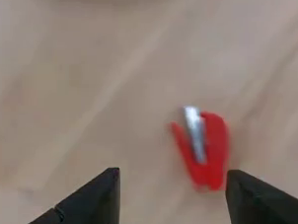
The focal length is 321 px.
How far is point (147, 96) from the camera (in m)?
0.17
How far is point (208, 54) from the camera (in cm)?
17.2
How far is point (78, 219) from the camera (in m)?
0.07
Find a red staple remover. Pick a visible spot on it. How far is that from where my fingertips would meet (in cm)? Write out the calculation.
Where the fingertips would meet: at (175, 190), depth ≈ 11.0 cm
Red staple remover: at (202, 147), depth ≈ 16.0 cm
Ahead = object depth − fingertip depth = 16.0 − 11.0 = 5.0 cm
Right of the fingertips ≈ 1.8 cm
Down from the fingertips ≈ -1.2 cm
Distance = √(ahead² + right² + down²) = √(5.0² + 1.8² + (-1.2)²) = 5.4 cm
